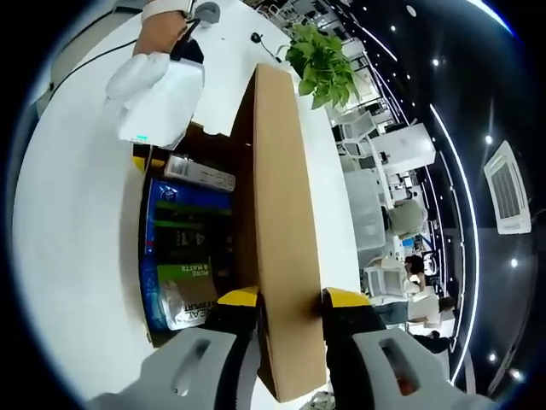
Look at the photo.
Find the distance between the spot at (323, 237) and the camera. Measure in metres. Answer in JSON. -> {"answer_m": 0.613}
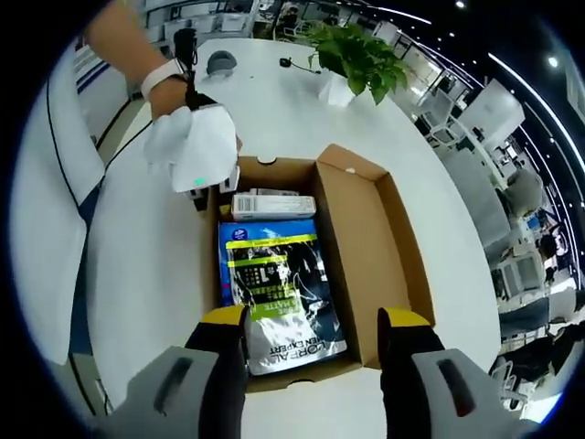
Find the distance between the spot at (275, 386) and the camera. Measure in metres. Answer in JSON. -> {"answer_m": 0.141}
